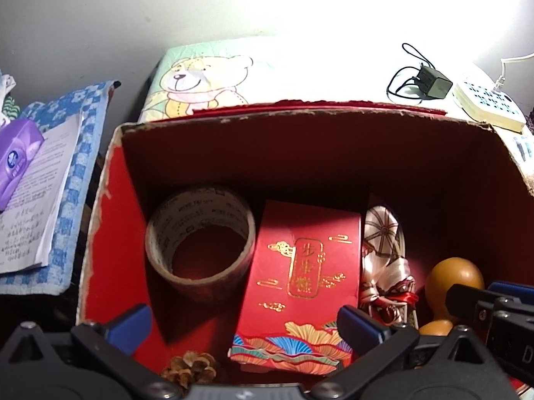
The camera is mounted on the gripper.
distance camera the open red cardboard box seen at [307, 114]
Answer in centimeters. 16.2
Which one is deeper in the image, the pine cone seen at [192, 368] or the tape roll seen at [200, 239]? tape roll
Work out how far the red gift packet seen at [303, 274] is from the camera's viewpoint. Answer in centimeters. 19.9
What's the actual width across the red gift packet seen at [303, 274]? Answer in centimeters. 7.8
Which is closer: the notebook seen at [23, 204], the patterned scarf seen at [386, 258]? patterned scarf
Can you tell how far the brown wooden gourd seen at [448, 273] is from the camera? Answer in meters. 0.188
